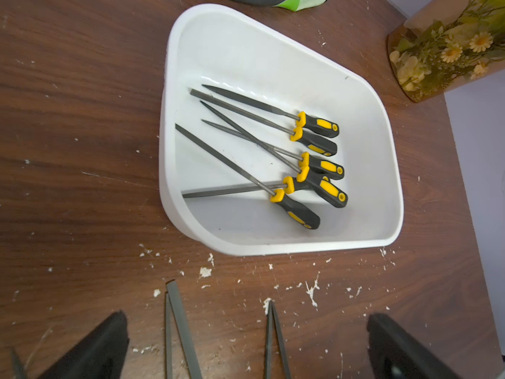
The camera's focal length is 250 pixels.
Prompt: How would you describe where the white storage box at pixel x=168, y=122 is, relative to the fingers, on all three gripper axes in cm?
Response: 4.2 to the left, then 5.3 up, then 7.1 forward

